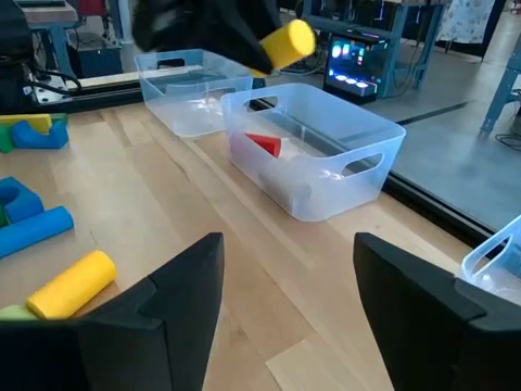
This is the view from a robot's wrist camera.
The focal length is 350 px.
### I need to line up with the yellow cylinder block at pixel (x=74, y=287). How far sideways? Reply in plain English.
Roughly 14.6 cm left for the yellow cylinder block at pixel (x=74, y=287).

### I need to line up with the blue block at pixel (x=18, y=235). How far sideways? Reply in plain English.
Roughly 22.7 cm left for the blue block at pixel (x=18, y=235).

### Teleop check — nudging the hand 30 cm forward, would it still be short of the yellow cylinder block at pixel (x=74, y=287)?
no

### How far does the TCP still need to travel forward to reach the level of the blue block at pixel (x=18, y=235)? Reply in plain English.
Around 19.2 cm forward.

